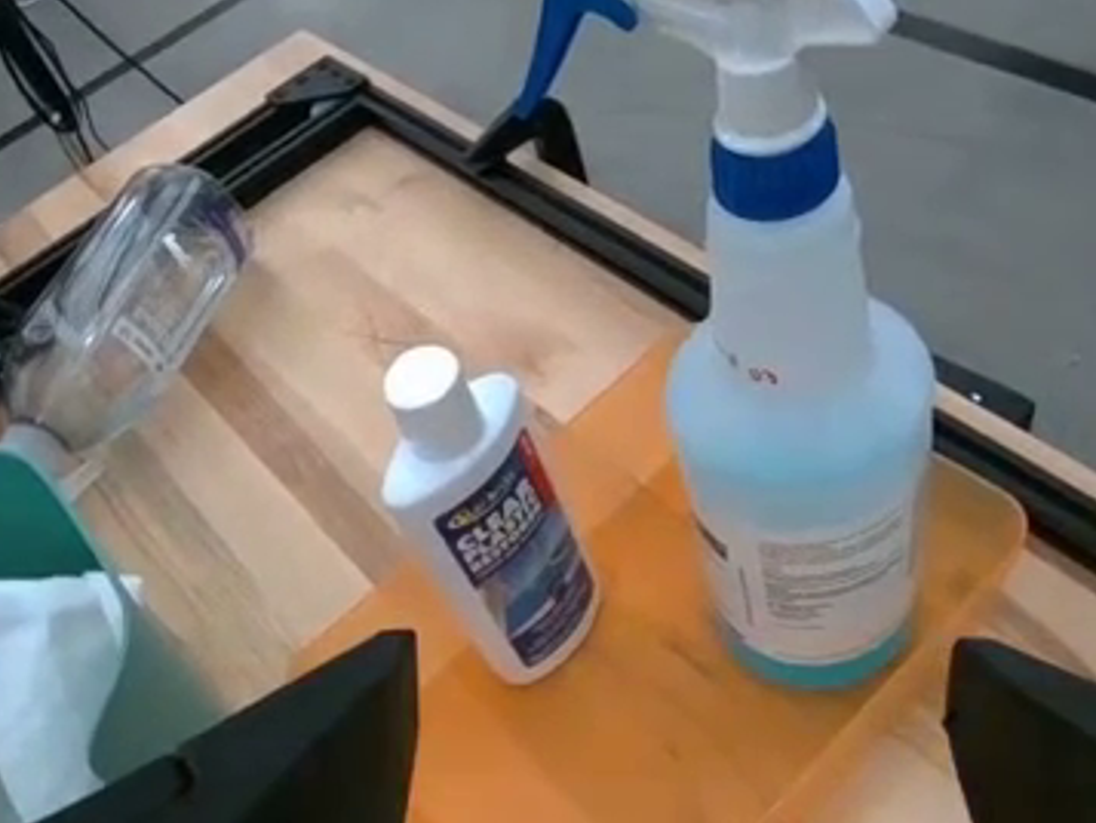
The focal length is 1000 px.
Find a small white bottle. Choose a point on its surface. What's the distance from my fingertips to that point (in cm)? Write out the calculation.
Where the fingertips would meet: at (687, 672), depth ~ 10.9 cm
Small white bottle: at (486, 517), depth ~ 36.0 cm
Ahead = object depth - fingertip depth = 36.0 - 10.9 = 25.1 cm
Right of the fingertips ~ -4.8 cm
Down from the fingertips ~ -1.3 cm
Distance = sqrt(ahead**2 + right**2 + down**2) = sqrt(25.1**2 + (-4.8)**2 + (-1.3)**2) = 25.6 cm
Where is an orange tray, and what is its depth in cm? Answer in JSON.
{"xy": [842, 750], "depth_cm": 38.8}
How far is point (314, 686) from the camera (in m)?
0.09
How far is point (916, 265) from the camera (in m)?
1.76
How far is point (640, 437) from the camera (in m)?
0.51
